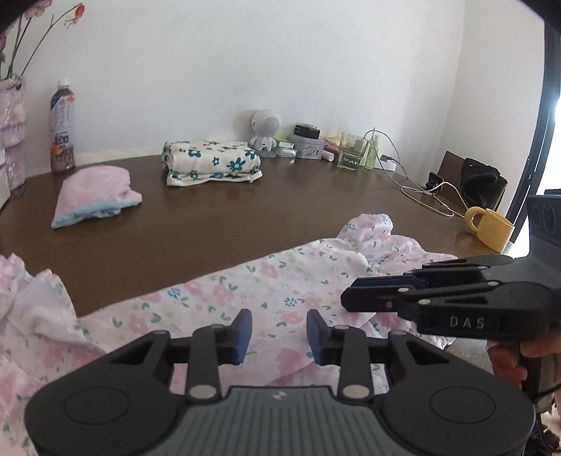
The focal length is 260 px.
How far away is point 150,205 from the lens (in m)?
0.336

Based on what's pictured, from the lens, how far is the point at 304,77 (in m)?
0.672

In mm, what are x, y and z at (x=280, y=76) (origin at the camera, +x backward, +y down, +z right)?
(-633, -517, 0)

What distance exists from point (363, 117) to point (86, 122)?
3.076 feet

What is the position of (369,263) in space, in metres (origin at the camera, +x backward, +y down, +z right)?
(-0.268, 0.010, 0.095)

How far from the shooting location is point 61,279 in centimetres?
18.5

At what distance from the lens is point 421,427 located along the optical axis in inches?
1.68

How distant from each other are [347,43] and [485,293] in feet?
3.057

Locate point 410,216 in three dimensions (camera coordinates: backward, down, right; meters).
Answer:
(-0.504, -0.078, 0.278)

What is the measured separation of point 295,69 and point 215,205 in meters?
0.571

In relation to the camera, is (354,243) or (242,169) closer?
(354,243)

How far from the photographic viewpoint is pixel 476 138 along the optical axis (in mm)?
1113

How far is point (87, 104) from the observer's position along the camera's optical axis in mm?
396

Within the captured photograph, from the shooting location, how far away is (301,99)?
0.713 m

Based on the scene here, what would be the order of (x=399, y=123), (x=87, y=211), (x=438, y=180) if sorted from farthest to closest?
(x=399, y=123) → (x=438, y=180) → (x=87, y=211)

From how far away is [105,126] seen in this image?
0.456 meters

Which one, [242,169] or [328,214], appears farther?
[242,169]

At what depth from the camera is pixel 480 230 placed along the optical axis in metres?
0.508

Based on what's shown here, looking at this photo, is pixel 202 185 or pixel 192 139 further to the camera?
pixel 192 139

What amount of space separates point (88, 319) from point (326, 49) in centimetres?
90.8

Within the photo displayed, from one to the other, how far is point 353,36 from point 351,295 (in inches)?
37.05

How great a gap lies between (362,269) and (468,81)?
1.703 m

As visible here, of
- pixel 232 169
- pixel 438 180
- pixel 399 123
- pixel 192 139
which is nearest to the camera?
pixel 232 169
